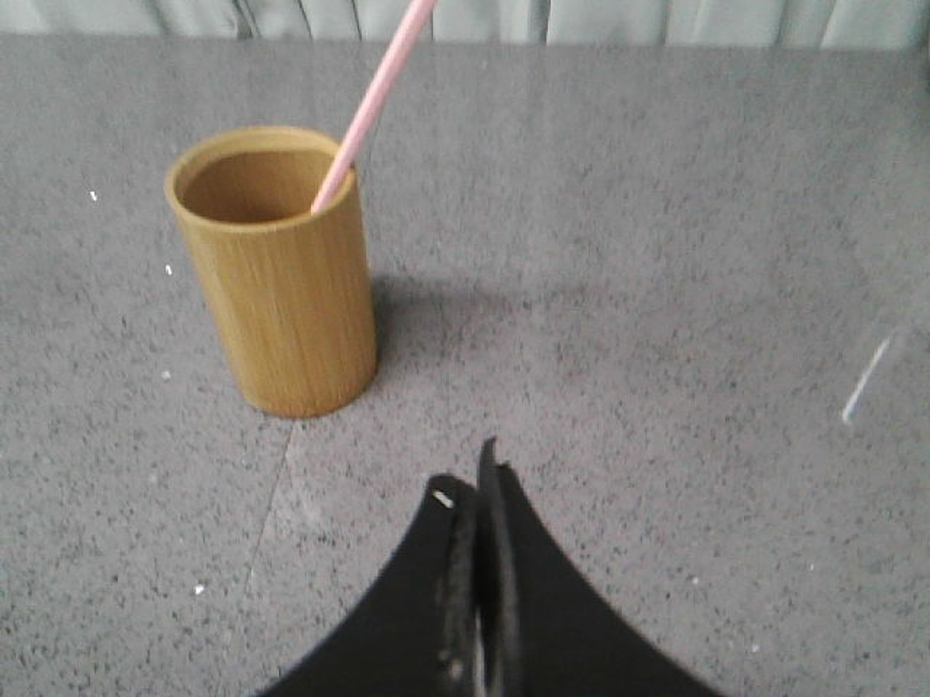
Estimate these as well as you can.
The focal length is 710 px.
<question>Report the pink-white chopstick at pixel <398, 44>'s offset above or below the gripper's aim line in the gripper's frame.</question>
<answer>up by 77 millimetres</answer>
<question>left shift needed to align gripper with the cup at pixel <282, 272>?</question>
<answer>yes</answer>
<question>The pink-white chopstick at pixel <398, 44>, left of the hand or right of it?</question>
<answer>left</answer>
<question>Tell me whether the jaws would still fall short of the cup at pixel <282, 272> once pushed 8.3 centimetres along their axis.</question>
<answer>yes</answer>
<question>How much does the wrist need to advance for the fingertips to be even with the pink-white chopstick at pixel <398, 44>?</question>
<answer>191 millimetres</answer>
